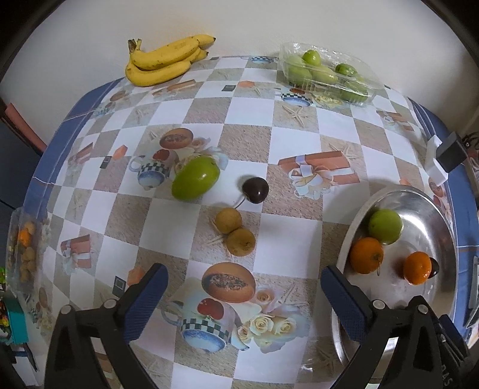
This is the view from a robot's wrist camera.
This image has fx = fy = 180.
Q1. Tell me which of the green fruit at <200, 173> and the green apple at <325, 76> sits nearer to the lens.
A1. The green fruit.

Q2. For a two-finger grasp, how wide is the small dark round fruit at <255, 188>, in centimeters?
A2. About 2.6 centimetres.

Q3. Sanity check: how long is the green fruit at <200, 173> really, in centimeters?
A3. About 5.6 centimetres.

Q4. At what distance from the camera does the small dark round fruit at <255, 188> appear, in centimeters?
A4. About 18.1 centimetres.

